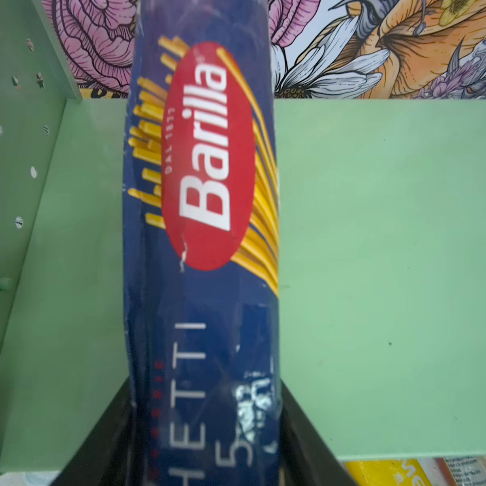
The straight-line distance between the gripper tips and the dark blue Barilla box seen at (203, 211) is 6.2 centimeters.
